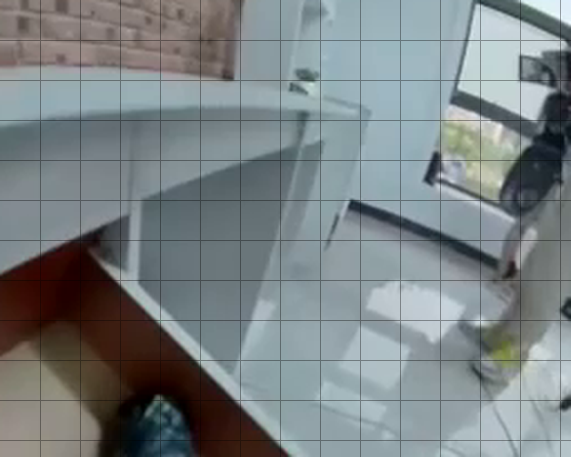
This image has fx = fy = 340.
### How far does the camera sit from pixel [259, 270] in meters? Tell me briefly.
0.78 m or so.

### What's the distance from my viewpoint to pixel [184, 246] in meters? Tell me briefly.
Depth: 0.82 m.

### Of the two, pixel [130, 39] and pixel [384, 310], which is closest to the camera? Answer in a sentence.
I'd say pixel [130, 39].

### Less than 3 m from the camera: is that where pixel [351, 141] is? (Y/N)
Y

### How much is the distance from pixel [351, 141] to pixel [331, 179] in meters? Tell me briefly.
Estimated: 0.18 m.

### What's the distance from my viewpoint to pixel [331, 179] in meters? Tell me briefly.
About 1.54 m.

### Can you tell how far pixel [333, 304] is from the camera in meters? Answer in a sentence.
The depth is 1.48 m.

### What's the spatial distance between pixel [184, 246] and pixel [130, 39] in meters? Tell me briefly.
Best guess: 0.63 m.

